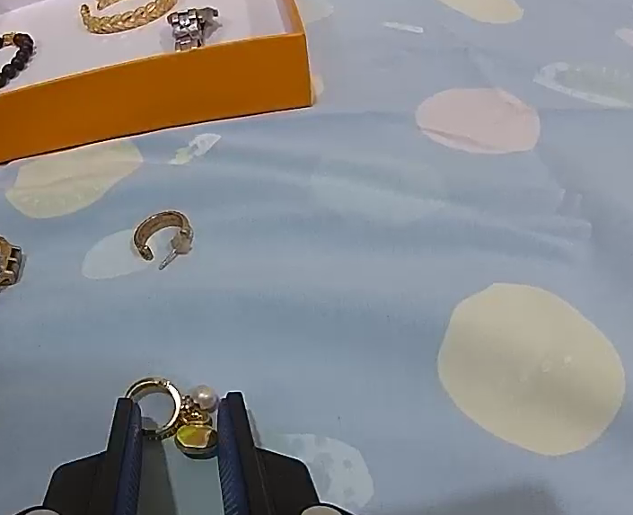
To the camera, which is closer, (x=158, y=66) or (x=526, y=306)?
(x=526, y=306)

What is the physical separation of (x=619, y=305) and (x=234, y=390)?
10.7cm

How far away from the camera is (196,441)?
118 millimetres

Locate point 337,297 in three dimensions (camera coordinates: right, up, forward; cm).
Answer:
(0.5, -1.0, 14.5)

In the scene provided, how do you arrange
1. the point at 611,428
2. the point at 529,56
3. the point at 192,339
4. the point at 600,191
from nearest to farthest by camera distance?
the point at 611,428
the point at 192,339
the point at 600,191
the point at 529,56

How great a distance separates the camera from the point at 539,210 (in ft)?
0.53

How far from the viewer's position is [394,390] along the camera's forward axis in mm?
127

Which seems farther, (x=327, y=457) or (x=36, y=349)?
(x=36, y=349)

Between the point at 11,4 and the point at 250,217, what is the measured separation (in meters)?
0.30

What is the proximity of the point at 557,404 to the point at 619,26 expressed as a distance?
0.760 feet

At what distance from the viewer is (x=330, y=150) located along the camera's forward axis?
185mm

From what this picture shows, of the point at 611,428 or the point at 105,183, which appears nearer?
the point at 611,428

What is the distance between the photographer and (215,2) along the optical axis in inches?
11.17

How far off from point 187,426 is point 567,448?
8.9 cm

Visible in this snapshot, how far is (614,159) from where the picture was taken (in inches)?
7.03

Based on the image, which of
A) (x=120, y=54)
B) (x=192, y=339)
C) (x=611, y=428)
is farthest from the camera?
(x=120, y=54)

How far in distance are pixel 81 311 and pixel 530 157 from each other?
153 mm

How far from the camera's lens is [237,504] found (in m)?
0.08

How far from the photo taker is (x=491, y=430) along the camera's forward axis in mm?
119

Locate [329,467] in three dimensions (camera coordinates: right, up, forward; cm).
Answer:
(0.4, -4.5, 11.6)

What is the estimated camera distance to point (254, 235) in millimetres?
160

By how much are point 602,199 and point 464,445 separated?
9.7 cm

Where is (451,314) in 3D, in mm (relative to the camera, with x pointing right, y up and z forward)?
(35, -14, 140)
